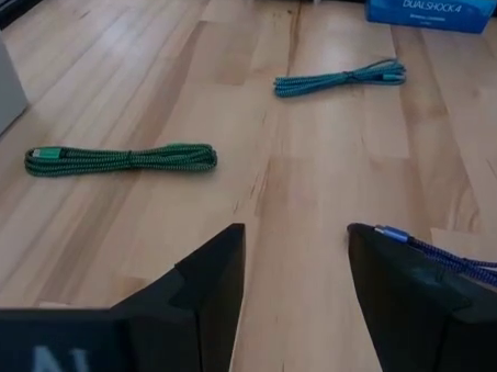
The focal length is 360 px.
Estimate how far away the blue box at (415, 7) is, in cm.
50.4
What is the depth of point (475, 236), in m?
0.29
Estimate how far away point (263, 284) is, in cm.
25.6
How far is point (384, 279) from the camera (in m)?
0.08
